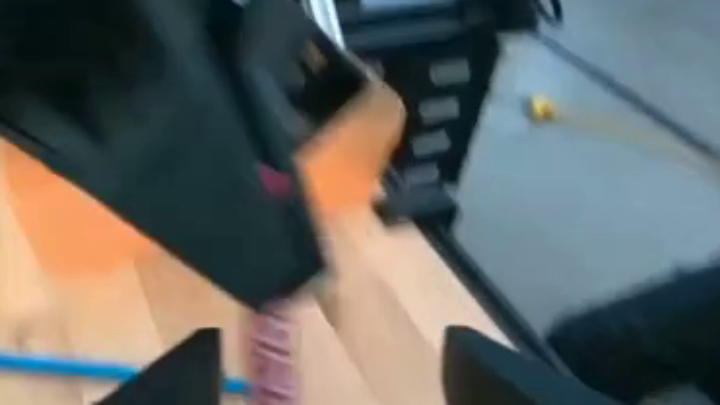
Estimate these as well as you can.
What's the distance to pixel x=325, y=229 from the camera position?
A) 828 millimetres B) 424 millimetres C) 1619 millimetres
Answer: B
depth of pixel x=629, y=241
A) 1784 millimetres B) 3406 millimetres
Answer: A
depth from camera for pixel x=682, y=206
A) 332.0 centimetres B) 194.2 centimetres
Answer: B
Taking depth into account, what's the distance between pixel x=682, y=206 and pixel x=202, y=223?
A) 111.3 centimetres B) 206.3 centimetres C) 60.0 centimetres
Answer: B
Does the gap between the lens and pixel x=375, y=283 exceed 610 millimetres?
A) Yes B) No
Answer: B
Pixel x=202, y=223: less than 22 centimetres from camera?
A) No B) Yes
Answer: B
